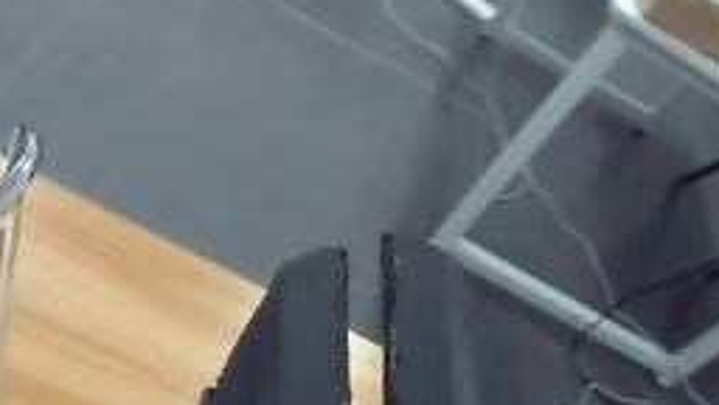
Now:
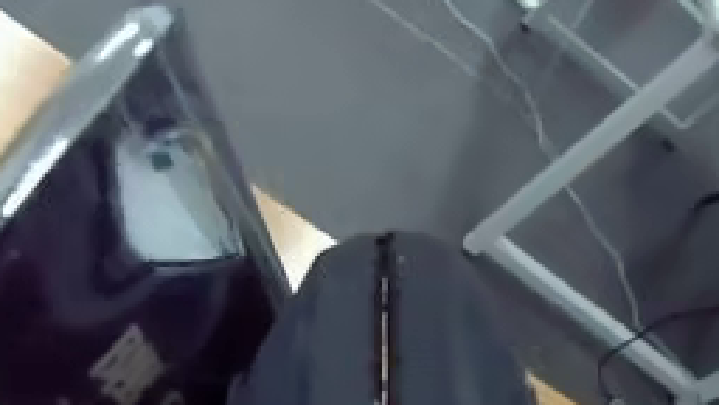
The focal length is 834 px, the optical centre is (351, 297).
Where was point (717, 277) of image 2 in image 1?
[700, 253]
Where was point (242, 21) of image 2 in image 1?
[195, 65]
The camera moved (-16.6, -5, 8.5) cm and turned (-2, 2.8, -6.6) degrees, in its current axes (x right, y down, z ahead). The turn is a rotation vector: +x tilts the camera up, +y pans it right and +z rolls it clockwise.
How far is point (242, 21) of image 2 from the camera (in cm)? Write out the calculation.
In image 1: (195, 65)
Lens distortion: small
Without the rotation = (195, 65) rotated by (2, -2.8, 6.6) degrees = (181, 12)
Disparity in x = 181 - 242 = -61 px
Pixels from centre = 181 - 351 = -170 px
Depth = (focal length * move right - pixels from centre * move ahead) / disparity = (834 * (-16.6) - (-170) * 8.5) / (-61) = (-13844.4 - (-1445)) / (-61) = -12399.4 / (-61) = 203.3 cm
